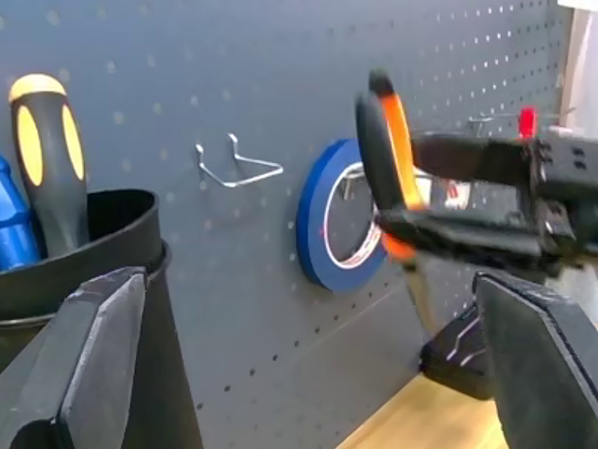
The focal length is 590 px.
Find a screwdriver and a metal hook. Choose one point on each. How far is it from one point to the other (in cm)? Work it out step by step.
Screwdriver: at (44, 126), depth ≈ 23.0 cm
Metal hook: at (277, 168), depth ≈ 38.7 cm
Offset across the image ≈ 9.4 cm
Depth offset = 38.7 − 23.0 = 15.7 cm
Distance = √(offset across the image² + depth offset²) = √(9.4² + 15.7²) = 18.3 cm
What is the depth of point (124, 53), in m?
0.29
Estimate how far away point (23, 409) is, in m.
0.08
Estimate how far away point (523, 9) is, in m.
0.61
